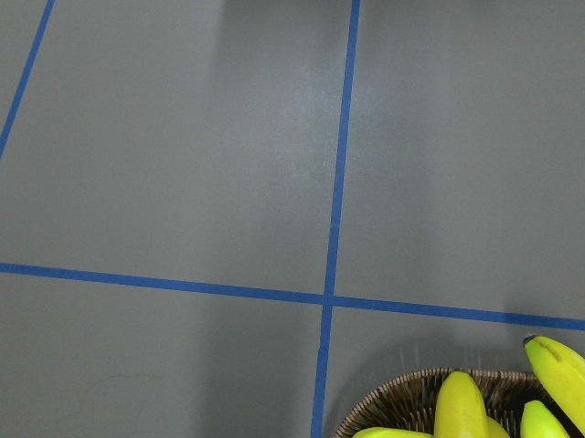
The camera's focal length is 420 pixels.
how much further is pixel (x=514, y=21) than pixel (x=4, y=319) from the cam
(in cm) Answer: 11.2 cm
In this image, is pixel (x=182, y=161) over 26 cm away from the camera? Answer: yes
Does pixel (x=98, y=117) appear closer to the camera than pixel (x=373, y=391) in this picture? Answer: no
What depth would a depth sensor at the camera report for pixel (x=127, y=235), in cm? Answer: 44.3 cm
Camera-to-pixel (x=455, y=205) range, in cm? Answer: 45.5 cm
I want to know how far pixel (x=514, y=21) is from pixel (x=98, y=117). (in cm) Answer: 52.2 cm
